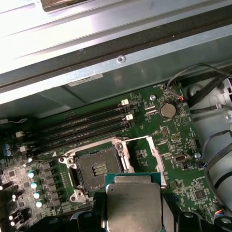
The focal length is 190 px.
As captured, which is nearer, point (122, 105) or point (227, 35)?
point (227, 35)

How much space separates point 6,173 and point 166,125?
0.773 ft

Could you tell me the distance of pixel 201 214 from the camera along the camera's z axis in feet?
0.837

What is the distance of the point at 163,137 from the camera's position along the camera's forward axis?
0.264 metres

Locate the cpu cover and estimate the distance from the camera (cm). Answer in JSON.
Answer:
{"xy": [154, 156], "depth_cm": 26.3}

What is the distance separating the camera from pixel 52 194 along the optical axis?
25.9cm

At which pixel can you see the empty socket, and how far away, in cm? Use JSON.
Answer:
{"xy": [97, 169], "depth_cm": 26.3}

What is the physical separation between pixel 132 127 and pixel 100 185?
0.090 metres

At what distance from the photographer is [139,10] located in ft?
0.947

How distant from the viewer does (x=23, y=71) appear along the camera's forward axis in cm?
12.1

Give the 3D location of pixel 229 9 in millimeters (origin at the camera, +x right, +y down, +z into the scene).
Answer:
(72, -68, 119)

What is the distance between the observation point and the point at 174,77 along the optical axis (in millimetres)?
236

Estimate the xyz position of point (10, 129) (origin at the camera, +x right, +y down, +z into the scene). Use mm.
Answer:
(-150, 19, 274)

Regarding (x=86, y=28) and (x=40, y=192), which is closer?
(x=40, y=192)

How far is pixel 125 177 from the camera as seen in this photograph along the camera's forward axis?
0.149 meters

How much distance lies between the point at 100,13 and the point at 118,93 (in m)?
0.132

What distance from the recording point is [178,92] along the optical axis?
266 millimetres

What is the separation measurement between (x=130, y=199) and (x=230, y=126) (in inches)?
8.29

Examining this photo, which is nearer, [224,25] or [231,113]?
[224,25]
